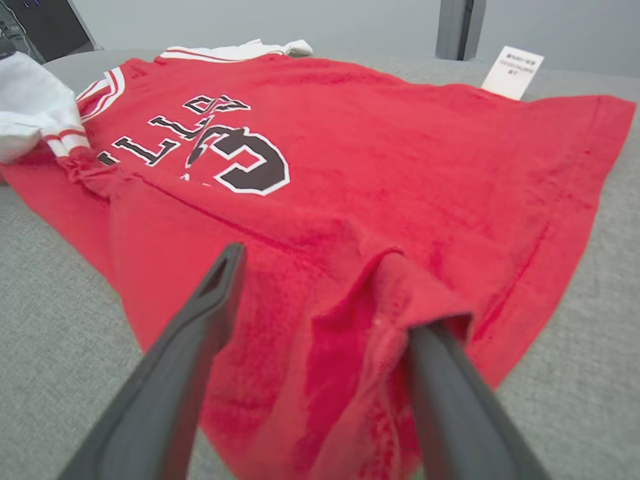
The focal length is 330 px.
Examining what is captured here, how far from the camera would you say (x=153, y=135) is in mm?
239

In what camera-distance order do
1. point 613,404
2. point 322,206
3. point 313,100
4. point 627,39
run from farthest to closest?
point 627,39 > point 313,100 > point 322,206 > point 613,404

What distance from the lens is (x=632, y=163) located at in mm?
170

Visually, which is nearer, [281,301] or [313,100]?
[281,301]

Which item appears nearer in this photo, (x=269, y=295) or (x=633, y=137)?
(x=269, y=295)

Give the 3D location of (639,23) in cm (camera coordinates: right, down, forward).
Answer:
(42.0, -28.4, 40.6)

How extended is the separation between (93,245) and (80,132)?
9.3 cm

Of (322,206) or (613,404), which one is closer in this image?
(613,404)

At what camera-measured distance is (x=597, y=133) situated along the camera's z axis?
0.18 metres

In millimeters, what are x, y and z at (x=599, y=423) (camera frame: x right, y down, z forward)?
(88, 58, 101)

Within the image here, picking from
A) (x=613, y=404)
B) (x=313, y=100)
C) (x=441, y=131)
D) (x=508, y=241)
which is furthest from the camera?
(x=313, y=100)

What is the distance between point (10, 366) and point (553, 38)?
68.2cm

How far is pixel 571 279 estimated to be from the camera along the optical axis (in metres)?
0.13

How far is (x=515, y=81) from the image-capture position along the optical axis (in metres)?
0.21

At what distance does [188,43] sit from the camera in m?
0.78

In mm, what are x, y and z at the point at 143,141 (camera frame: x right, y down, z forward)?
(-131, -74, 236)

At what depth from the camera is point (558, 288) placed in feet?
0.42

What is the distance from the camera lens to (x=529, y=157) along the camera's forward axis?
172 millimetres

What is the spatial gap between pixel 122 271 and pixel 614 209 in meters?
0.24

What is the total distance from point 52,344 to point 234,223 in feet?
0.34

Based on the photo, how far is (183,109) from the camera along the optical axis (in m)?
0.26

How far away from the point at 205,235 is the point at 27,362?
3.98 inches

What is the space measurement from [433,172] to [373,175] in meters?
0.03
